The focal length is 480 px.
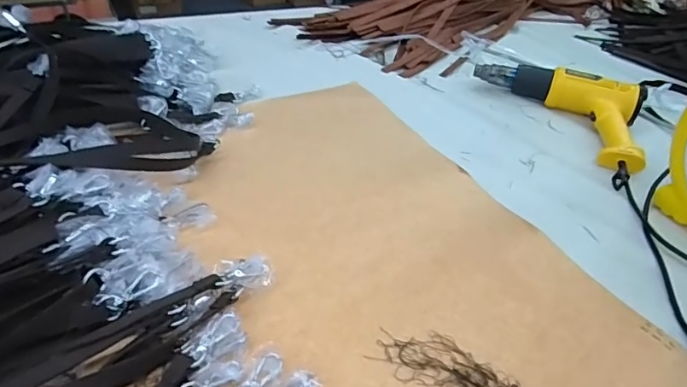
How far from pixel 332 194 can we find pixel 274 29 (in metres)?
0.513

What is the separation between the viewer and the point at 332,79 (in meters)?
0.845

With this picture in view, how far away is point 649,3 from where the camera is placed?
127.2 centimetres

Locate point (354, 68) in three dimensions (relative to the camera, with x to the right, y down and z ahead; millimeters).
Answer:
(21, -231, 883)

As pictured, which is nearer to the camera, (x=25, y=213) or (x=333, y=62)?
(x=25, y=213)

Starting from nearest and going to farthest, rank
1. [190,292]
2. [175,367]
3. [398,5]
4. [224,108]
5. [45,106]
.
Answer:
[175,367] → [190,292] → [45,106] → [224,108] → [398,5]

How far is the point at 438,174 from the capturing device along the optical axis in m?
0.647

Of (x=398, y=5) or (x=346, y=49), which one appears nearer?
(x=346, y=49)

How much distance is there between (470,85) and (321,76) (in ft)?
0.909

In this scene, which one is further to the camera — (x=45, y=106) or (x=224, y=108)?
(x=224, y=108)

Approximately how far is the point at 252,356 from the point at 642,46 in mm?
1086

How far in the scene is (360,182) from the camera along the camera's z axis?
2.069 ft

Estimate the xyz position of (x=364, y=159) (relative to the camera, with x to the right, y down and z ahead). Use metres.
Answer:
(0.030, -0.048, 0.668)

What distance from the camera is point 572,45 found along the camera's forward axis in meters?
1.068

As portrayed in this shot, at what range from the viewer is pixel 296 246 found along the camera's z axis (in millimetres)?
540

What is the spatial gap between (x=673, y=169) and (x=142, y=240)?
62.9 centimetres

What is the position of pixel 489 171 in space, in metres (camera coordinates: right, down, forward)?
(0.207, -0.032, 0.674)

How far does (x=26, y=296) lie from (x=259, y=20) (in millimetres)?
762

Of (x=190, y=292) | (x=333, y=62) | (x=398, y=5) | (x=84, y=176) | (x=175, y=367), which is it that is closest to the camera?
(x=175, y=367)

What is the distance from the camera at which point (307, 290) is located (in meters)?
0.493

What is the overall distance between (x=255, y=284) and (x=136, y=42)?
0.454 metres

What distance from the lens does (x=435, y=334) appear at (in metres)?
0.454

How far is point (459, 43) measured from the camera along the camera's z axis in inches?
38.85
